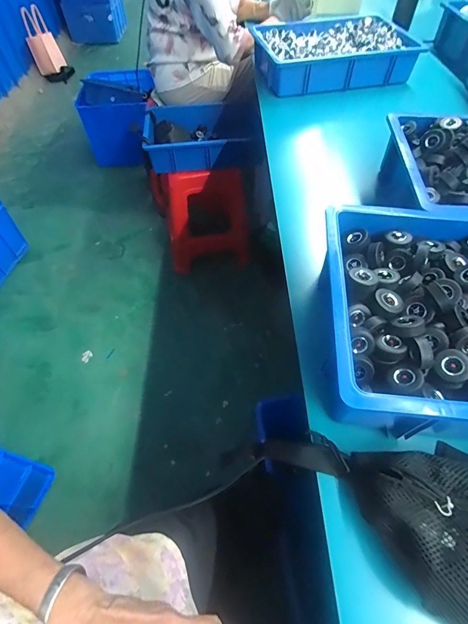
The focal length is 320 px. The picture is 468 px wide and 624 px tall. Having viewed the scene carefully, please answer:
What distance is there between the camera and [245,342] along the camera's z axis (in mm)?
1282

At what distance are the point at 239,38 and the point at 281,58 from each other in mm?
283

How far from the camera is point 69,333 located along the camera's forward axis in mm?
1323

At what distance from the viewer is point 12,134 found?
7.077 feet

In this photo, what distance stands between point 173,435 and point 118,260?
0.88 meters

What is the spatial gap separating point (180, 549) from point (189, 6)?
4.878 ft

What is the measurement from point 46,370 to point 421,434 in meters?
1.26

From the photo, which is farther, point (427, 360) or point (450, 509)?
point (427, 360)

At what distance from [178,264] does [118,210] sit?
1.920 ft

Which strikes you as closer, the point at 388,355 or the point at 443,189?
the point at 388,355

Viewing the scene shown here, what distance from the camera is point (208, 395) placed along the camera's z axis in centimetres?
118.1

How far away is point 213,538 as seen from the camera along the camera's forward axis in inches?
19.96

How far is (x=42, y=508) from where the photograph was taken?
0.96 metres

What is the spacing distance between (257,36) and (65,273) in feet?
3.85

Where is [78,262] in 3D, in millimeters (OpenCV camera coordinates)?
(-726, -231, 1518)

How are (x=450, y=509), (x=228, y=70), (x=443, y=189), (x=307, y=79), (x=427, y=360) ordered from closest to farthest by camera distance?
(x=450, y=509), (x=427, y=360), (x=443, y=189), (x=307, y=79), (x=228, y=70)

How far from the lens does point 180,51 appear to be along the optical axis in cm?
119.3

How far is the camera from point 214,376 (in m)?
1.23

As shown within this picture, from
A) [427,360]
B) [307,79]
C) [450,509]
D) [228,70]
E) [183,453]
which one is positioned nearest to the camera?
[450,509]

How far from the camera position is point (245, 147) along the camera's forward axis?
1199 millimetres

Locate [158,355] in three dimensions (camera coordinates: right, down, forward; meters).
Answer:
(-0.296, 0.172, 1.277)

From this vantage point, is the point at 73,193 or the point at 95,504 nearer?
the point at 95,504

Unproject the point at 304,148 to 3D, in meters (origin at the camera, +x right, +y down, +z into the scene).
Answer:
(0.236, -0.548, 1.087)
